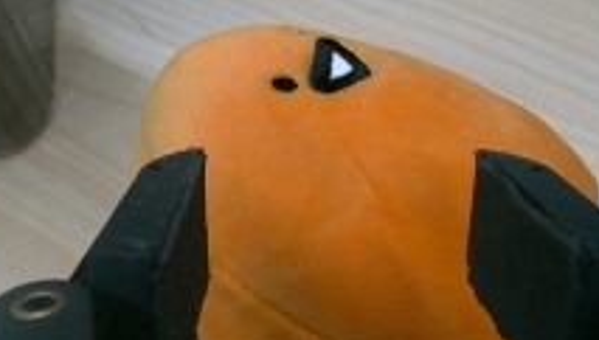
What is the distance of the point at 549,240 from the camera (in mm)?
78

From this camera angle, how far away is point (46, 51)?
0.913 ft

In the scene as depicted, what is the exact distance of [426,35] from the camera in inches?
11.26

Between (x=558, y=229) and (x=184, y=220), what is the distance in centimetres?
4.8

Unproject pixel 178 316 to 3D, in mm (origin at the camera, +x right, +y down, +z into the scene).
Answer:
(-15, 19, 78)

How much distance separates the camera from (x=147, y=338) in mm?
72

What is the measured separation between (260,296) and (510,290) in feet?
0.139

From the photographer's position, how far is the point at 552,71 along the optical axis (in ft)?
0.909

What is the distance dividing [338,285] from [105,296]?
0.042 m

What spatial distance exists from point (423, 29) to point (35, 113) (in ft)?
0.584

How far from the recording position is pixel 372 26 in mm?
288

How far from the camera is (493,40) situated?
11.22 inches

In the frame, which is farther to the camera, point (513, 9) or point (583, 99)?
point (513, 9)

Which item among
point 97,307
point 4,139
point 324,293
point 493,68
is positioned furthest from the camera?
point 493,68

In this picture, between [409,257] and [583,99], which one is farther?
[583,99]

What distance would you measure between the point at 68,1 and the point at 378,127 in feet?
0.752

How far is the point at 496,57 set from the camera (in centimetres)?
28.1

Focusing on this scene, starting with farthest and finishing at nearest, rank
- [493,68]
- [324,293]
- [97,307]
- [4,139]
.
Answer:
[493,68], [4,139], [324,293], [97,307]

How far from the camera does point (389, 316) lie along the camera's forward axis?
0.326ft

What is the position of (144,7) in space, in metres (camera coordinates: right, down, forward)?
(-0.075, -0.079, 0.293)

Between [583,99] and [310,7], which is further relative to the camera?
[310,7]

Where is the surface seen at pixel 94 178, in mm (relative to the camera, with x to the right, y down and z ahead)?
(-85, 3, 252)

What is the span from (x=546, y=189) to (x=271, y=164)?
5.2cm
